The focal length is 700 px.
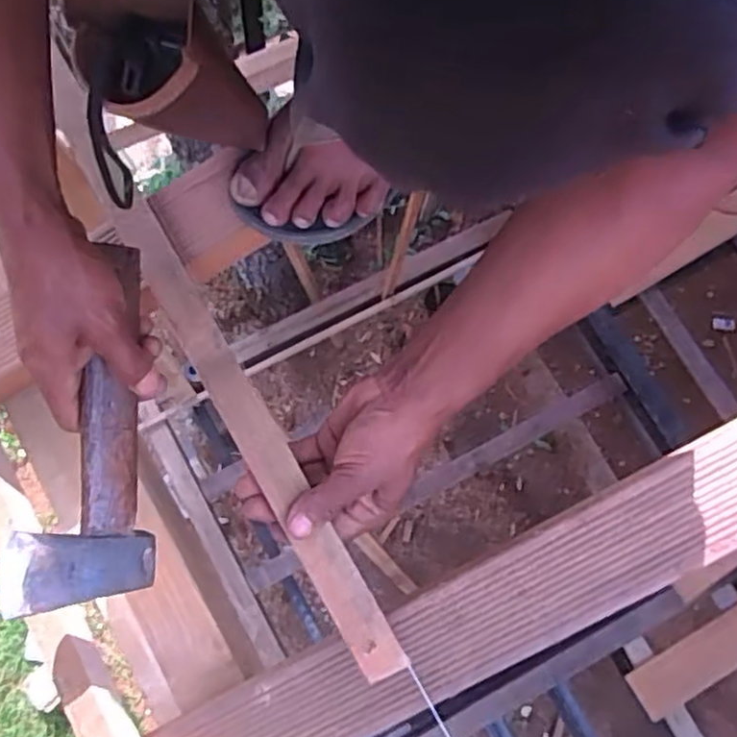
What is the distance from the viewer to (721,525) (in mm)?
480

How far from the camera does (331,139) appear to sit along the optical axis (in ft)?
1.675

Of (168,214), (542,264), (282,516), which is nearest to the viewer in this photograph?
(542,264)

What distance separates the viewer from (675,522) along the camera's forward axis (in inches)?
18.92

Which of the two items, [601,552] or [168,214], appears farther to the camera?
[168,214]

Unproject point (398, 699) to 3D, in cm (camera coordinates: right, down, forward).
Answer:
(2.0, 23.4, 48.3)

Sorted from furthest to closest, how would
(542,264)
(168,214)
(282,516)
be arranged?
1. (168,214)
2. (282,516)
3. (542,264)

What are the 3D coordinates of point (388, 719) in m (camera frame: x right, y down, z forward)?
(0.014, 0.250, 0.485)

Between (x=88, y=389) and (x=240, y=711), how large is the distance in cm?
25.9

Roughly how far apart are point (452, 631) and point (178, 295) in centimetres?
31.2

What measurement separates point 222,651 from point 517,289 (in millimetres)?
374

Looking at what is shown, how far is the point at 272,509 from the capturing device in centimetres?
48.7

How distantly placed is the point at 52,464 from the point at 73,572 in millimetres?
178

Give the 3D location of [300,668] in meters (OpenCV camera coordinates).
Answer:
(-0.050, 0.219, 0.495)

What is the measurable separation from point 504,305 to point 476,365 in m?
0.042

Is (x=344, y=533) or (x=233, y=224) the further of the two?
(x=233, y=224)

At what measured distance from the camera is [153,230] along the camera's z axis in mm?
528

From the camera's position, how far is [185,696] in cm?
54.8

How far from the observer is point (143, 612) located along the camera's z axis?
1.834 ft

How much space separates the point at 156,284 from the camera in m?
0.519

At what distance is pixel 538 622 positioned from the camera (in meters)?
0.486

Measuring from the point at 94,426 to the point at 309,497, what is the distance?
0.149 metres
